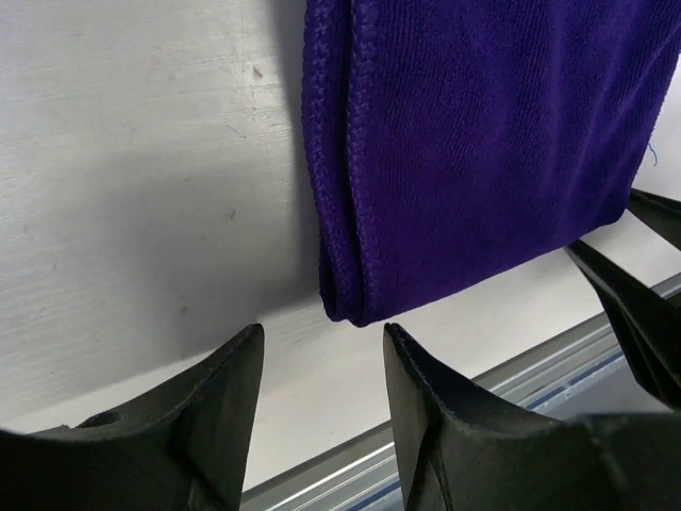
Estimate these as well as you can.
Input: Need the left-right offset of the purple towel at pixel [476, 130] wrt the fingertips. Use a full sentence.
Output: Measured left/right from the fingertips, the purple towel at pixel [476, 130] sits 1.9 inches right.
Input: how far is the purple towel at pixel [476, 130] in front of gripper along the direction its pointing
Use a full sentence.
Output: Projected onto the approach axis, the distance from the fingertips to the purple towel at pixel [476, 130] comes to 1.3 inches.
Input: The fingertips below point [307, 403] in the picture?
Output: No.
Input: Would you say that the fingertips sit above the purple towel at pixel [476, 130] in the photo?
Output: No.
